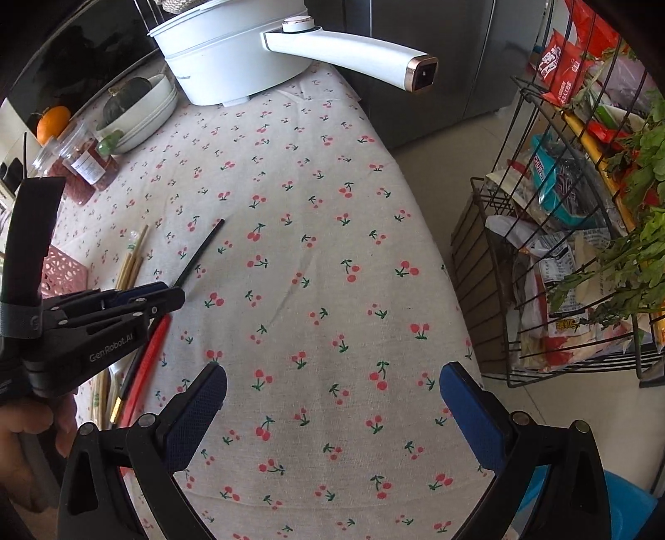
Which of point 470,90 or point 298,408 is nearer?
point 298,408

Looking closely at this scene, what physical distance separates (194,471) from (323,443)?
0.116m

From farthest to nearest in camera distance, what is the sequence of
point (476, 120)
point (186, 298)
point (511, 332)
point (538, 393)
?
point (476, 120), point (538, 393), point (511, 332), point (186, 298)

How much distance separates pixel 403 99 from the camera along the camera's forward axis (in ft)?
1.511

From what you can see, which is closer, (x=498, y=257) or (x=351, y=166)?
(x=351, y=166)

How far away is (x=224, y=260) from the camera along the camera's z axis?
208mm

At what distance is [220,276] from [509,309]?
32.8 cm

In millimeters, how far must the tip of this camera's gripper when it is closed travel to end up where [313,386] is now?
50

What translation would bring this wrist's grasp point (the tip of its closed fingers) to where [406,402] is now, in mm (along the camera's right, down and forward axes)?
(47, 38, 27)

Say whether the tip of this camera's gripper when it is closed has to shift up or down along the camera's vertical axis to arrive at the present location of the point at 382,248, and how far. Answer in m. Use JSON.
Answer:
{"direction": "up", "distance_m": 0.070}

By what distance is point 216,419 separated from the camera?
0.164 m

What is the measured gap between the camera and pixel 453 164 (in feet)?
2.022

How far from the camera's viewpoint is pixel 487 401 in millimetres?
72

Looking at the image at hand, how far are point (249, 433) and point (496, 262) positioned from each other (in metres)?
0.345

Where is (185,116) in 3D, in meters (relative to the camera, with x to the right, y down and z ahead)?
(-0.248, -0.292, 0.299)

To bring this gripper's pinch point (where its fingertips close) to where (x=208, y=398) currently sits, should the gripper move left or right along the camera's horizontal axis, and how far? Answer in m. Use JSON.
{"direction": "left", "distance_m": 0.049}

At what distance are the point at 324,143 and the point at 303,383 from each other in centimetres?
23.5

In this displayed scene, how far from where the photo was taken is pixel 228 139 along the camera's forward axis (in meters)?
0.263

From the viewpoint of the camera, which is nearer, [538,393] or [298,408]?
[298,408]

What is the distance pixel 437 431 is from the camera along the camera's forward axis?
0.479ft

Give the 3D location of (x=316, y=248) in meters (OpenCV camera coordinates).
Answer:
(-0.014, -0.035, 0.202)

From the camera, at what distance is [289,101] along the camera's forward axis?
0.278 metres

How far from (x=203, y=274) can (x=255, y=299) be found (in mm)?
59

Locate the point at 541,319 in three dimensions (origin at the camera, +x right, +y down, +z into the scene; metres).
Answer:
(0.215, 0.029, 0.201)

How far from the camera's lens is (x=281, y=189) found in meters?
0.227

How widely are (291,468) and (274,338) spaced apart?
0.097 m

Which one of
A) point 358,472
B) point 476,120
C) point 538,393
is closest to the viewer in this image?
point 358,472
